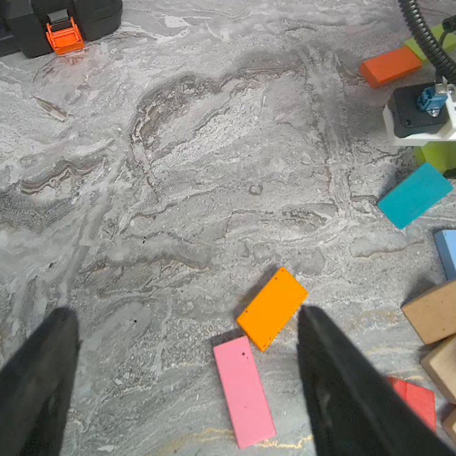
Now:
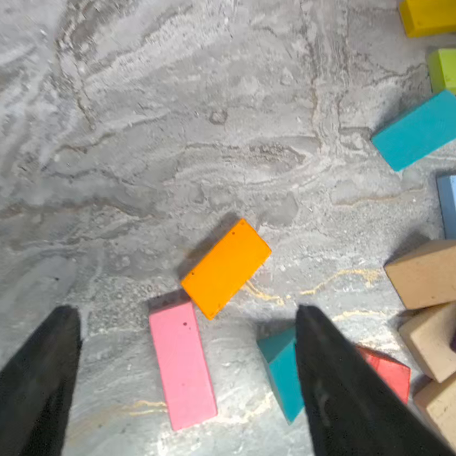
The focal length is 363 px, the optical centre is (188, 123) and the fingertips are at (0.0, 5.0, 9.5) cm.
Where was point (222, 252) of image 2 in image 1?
[267, 294]
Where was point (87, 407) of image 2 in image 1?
[163, 434]
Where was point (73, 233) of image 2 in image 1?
[147, 283]
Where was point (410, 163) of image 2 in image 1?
[410, 222]
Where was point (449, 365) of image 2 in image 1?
out of view
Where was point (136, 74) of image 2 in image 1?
[190, 158]
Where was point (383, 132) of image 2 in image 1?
[384, 198]
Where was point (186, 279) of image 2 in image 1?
[240, 317]
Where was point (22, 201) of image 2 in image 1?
[106, 258]
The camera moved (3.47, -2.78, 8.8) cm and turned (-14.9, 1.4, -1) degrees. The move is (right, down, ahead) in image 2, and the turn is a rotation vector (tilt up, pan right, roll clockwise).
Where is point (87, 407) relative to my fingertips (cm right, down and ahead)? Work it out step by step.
In image 1: (163, 434)
Lens distortion: small
Without the rotation = (163, 434) rotated by (14.9, -1.4, 1) degrees = (155, 298)
Disparity in y = 298 - 407 = -109 px
Pixels from centre = 298 - 123 = 175 px
Depth = (focal length * move down - pixels from centre * move ahead) / disparity = (363 * (-2.78) - 175 * 8.8) / (-109) = (-1009.14 - 1540) / (-109) = -2549.14 / (-109) = 23.4 cm
Right of the camera: about -6.5 cm
Down from the camera: about 17.2 cm
Offset = (right, down, depth) - fingertips = (-6.5, 17.2, 23.4) - (0.0, 5.0, 9.5) = (-6.5, 12.2, 13.9) cm
Would the fingertips close on that exact spot? no
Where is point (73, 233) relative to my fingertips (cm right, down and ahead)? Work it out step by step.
In image 1: (147, 283)
Lens distortion: small
Without the rotation = (147, 283) rotated by (14.9, -1.4, 1) degrees = (140, 179)
Disparity in x = 140 - 73 = 67 px
Pixels from centre = 140 - 188 = -48 px
Depth = (focal length * move right - pixels from centre * move ahead) / disparity = (363 * 3.47 - (-48) * 8.8) / 67 = (1259.61 - (-422.4)) / 67 = 1682.01 / 67 = 25.1 cm
Right of the camera: about -7.9 cm
Down from the camera: about 7.1 cm
Offset = (right, down, depth) - fingertips = (-7.9, 7.1, 25.1) - (0.0, 5.0, 9.5) = (-7.9, 2.1, 15.6) cm
Would the fingertips close on that exact spot? no
